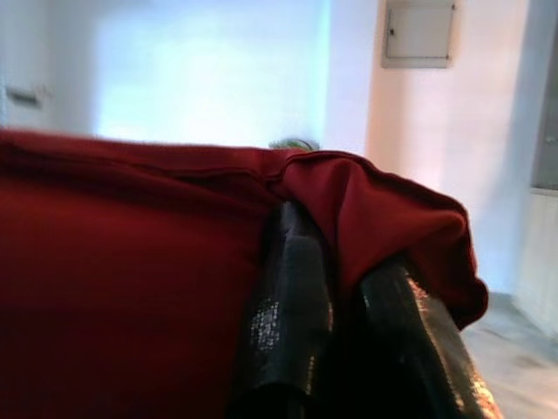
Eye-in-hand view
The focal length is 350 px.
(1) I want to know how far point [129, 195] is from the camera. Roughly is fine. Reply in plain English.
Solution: It's 98 millimetres away.
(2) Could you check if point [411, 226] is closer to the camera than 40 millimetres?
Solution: No
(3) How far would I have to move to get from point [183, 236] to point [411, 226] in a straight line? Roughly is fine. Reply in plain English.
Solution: 55 millimetres
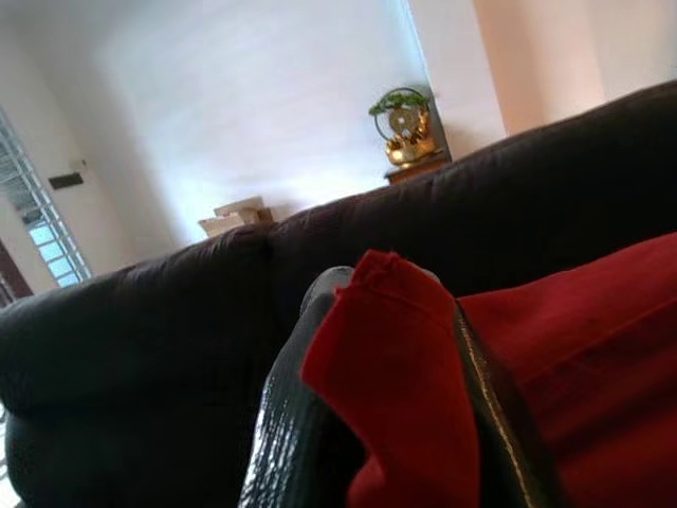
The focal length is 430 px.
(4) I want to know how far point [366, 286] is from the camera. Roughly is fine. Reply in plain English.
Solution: It's 65 millimetres away.
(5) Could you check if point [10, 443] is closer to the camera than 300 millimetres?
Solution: No
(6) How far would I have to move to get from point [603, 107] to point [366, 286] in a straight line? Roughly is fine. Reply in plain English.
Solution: 586 millimetres
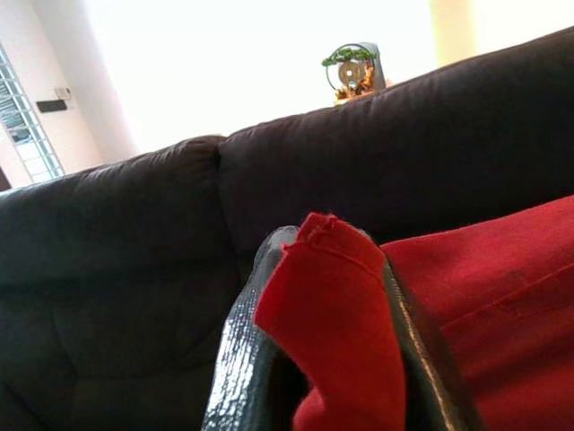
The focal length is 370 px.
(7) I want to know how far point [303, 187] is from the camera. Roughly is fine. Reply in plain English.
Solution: It's 540 millimetres away.
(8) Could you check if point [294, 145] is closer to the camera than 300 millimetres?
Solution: No
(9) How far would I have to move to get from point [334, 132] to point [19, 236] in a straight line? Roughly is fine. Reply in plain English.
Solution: 620 millimetres
